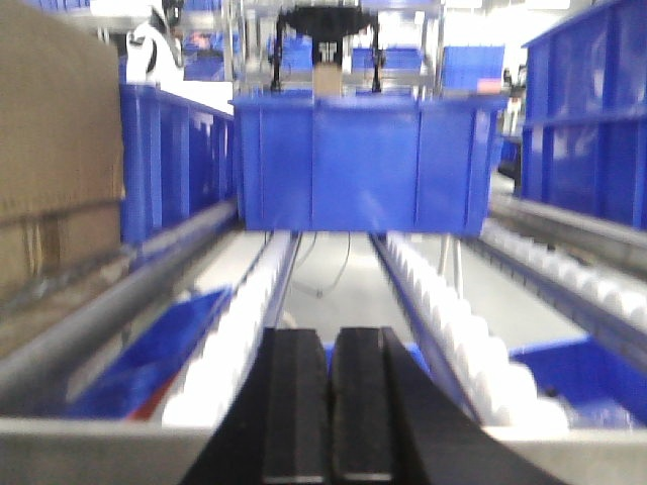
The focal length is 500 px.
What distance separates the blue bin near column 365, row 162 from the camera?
approximately 63.4 centimeters

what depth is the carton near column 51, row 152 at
approximately 32.6 centimeters

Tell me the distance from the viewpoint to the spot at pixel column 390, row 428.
approximately 8.1 centimeters

